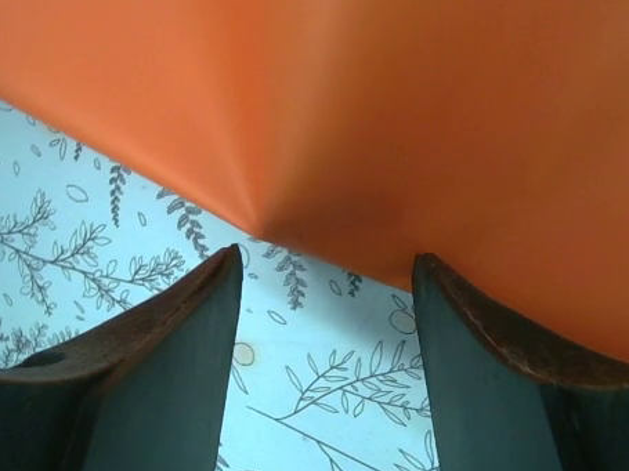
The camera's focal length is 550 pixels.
Give me the depth of the spot at (50, 64). Tell me briefly.
The distance between the lens and the spot at (50, 64) is 19.2 cm.
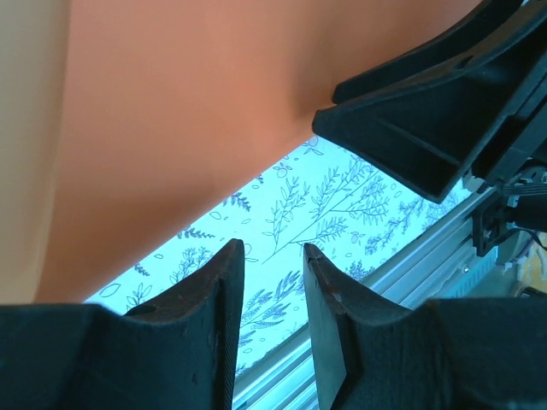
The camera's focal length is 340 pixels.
Give me the depth of the spot at (233, 231). Tell me briefly.
The distance between the lens and the spot at (233, 231) is 21.2 cm.
